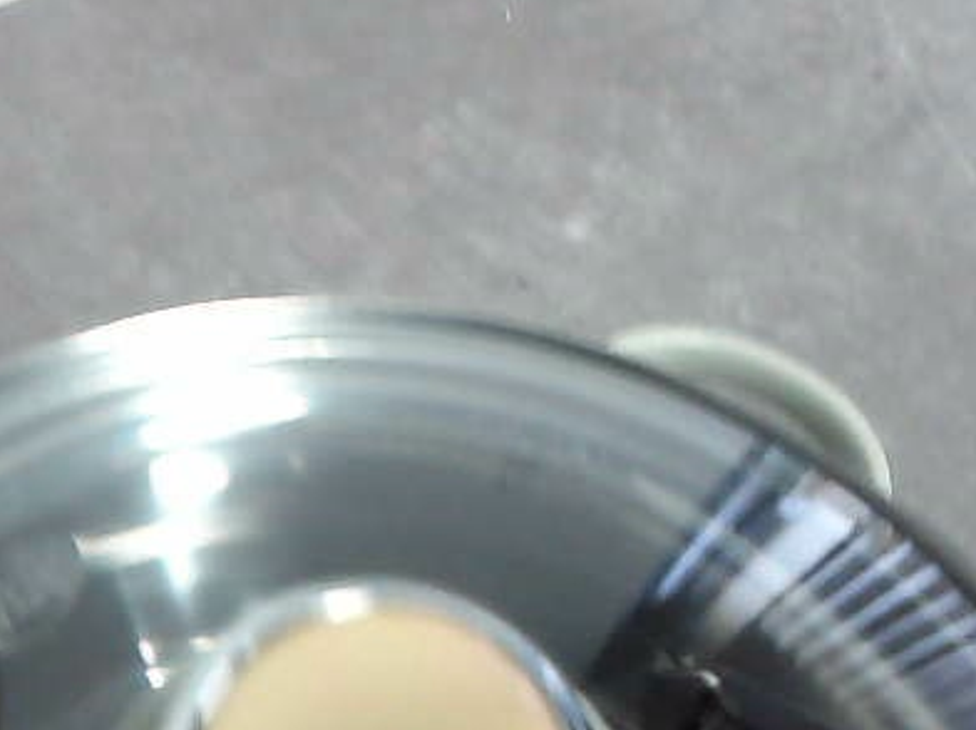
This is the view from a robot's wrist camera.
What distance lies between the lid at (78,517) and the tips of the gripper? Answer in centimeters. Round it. The fingertips are 11 cm from the lid at (78,517).
